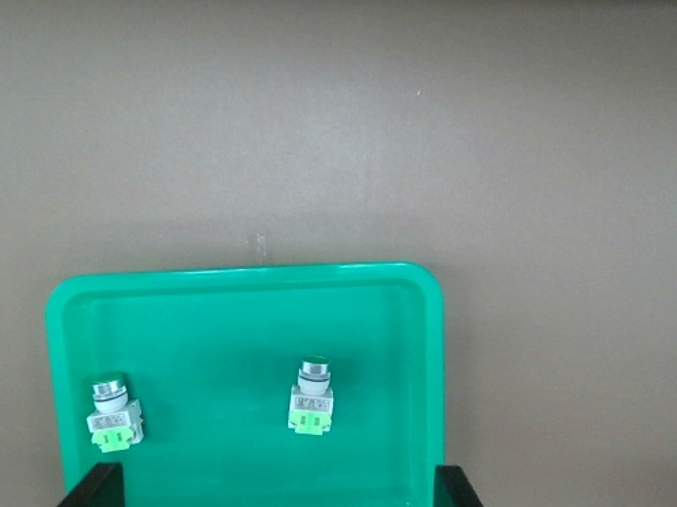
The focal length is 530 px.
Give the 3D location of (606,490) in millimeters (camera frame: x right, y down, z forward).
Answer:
(258, 228, 506)

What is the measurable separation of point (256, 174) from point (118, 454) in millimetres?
286

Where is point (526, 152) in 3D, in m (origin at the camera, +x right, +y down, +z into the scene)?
(0.163, -0.087, 0.467)

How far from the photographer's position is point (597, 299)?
0.485 meters

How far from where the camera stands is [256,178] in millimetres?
453

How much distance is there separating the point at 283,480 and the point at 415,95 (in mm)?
365

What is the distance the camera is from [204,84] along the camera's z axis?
0.442 metres

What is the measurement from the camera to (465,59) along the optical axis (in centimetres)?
45.6

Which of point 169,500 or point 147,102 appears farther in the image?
point 169,500

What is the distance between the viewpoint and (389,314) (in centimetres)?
47.1

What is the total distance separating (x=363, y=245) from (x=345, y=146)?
3.41 inches

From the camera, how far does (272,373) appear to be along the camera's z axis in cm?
47.0

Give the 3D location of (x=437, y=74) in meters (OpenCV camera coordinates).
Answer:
(0.083, -0.151, 0.455)

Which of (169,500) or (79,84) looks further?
(169,500)

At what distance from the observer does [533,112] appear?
0.464 meters

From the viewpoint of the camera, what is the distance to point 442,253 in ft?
1.545

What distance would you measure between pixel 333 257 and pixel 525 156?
18.8 cm

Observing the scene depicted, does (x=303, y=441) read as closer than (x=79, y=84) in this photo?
No

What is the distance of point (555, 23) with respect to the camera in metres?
0.458

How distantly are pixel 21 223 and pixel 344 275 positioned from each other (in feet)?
0.928

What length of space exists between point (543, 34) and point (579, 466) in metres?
0.395
